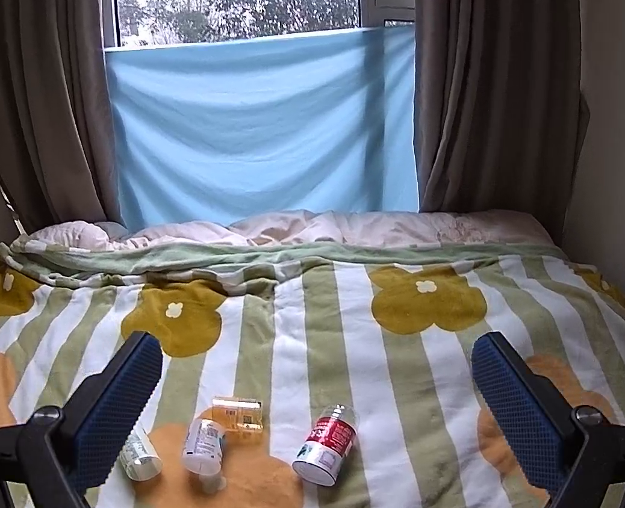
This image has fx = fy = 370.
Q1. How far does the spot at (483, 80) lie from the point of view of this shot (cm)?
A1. Estimated at 92.3 cm.

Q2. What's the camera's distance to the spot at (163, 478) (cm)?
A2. The depth is 47.0 cm.

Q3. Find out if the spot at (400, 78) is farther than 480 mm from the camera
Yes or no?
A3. Yes

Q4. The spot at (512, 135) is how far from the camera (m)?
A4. Depth: 1.024 m.

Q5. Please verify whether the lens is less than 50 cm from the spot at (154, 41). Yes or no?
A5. No

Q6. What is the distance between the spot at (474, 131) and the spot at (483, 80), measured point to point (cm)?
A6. Roughly 16.4 cm in a straight line.

